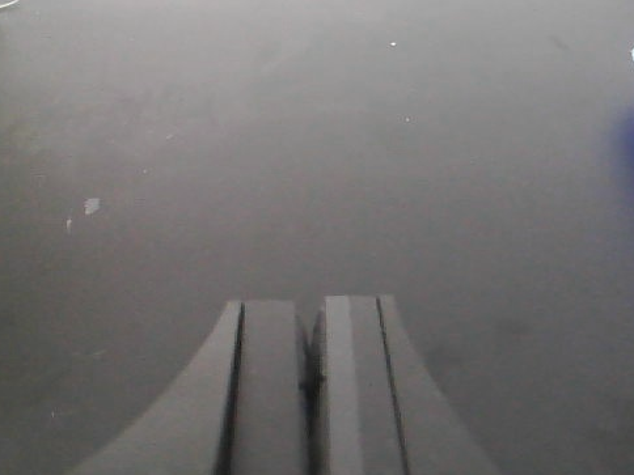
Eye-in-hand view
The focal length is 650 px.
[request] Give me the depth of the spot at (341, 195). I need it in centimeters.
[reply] 36.8
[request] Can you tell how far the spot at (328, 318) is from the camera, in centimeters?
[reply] 10.5
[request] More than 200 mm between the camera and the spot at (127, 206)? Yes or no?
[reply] Yes.
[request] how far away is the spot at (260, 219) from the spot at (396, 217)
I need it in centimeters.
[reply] 7.5
